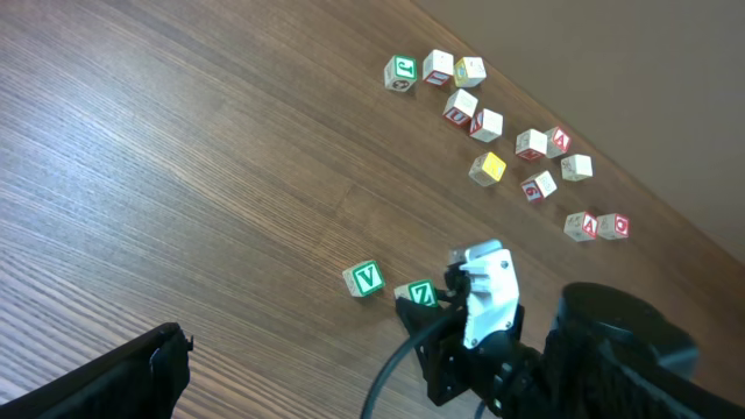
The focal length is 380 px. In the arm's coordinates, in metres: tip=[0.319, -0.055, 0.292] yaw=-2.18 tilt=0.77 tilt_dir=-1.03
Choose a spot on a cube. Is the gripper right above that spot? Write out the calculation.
Cube: pixel (363, 277)
Going straight down, the gripper lands at: (256, 311)
Offset right in the image ~ 0.102 m
Offset up in the image ~ 0.035 m
Image right, in the arm's axes = (cos(yaw), sin(yaw)) = (cos(-2.18), sin(-2.18)) = (-0.572, -0.820)
Image up, in the arm's axes = (-sin(yaw), cos(yaw)) = (0.820, -0.572)
Move = offset right * image right + offset up * image up = 0.102 * (-0.572, -0.820) + 0.035 * (0.820, -0.572) = (-0.030, -0.104) m
Target = tip + move = (0.319, -0.055) + (-0.030, -0.104) = (0.289, -0.159) m
Distance to move = sqrt((-0.030)**2 + (-0.104)**2) = 0.108 m
Lined up (within 0.02 m)? 0.108 >= 0.02, so no
